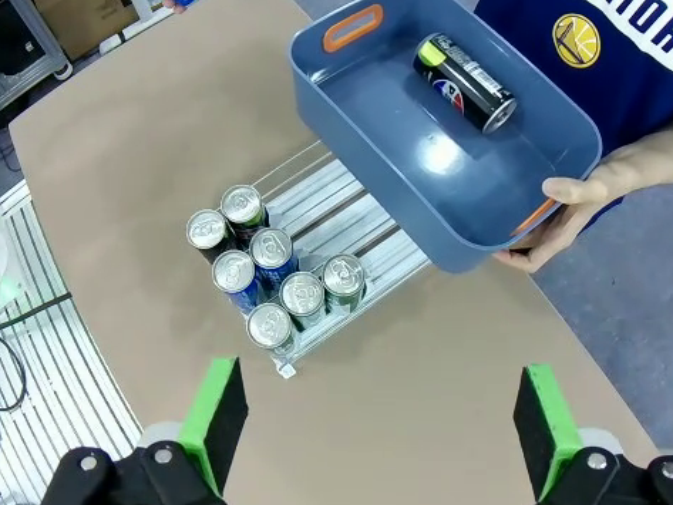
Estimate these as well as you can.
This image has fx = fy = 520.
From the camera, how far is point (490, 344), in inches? 27.8
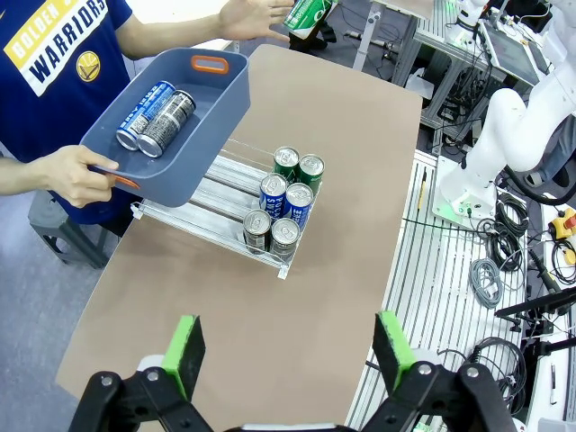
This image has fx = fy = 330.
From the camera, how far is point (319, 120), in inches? 34.8
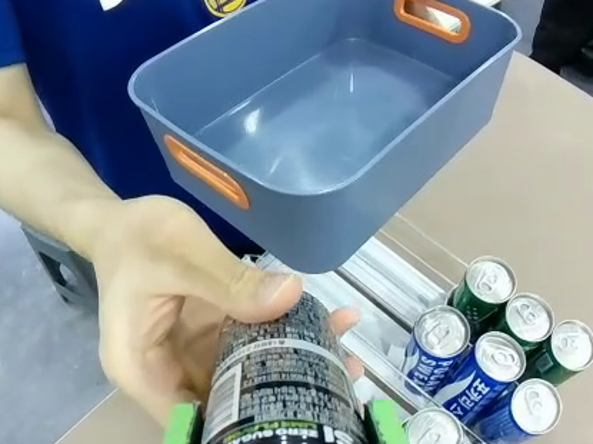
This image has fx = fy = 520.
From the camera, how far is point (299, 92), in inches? 18.6
